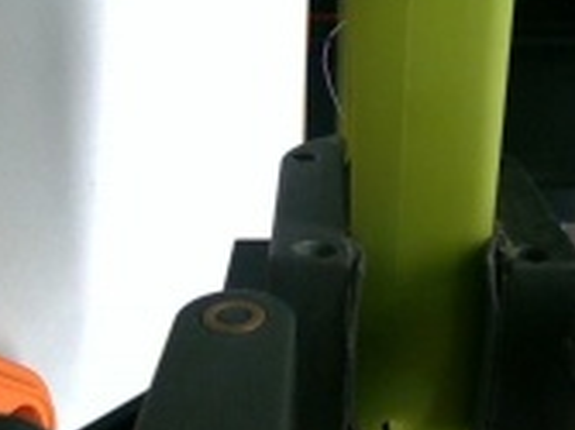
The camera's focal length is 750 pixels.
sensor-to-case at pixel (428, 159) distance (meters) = 0.074
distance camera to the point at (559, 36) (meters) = 1.573
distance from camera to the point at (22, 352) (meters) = 0.188
